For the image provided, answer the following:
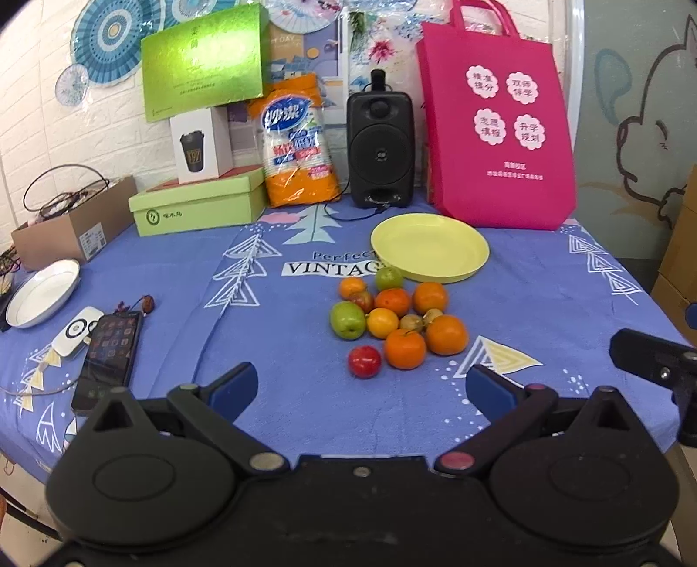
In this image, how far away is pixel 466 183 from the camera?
53.0cm

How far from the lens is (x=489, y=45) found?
0.482 meters

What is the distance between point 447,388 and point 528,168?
0.472m

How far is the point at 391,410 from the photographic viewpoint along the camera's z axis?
277 millimetres

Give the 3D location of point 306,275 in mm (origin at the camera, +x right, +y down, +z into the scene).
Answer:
(-75, -19, 460)

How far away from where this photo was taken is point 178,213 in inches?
22.46

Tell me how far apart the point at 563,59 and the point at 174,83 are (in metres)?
0.892

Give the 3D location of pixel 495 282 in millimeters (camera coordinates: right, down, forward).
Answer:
(196, -9, 444)

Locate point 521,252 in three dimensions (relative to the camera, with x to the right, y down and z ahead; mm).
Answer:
(274, -60, 503)

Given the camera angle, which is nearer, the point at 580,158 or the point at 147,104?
the point at 147,104

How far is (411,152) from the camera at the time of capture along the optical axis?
1.893 ft

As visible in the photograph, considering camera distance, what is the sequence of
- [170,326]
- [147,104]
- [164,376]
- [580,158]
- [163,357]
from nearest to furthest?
[164,376] → [163,357] → [170,326] → [147,104] → [580,158]

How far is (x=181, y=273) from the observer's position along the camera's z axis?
46.7 cm

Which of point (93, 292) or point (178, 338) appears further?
point (93, 292)

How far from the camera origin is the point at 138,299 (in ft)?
1.370

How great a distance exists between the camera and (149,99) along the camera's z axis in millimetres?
497

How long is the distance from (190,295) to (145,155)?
49.8 centimetres

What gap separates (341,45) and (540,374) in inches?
27.00

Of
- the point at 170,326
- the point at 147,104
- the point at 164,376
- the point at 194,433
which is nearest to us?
the point at 194,433

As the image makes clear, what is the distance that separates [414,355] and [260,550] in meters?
0.282

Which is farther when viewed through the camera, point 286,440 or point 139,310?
point 139,310

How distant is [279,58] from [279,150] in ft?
0.718

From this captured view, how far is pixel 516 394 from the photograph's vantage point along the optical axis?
9.5 centimetres
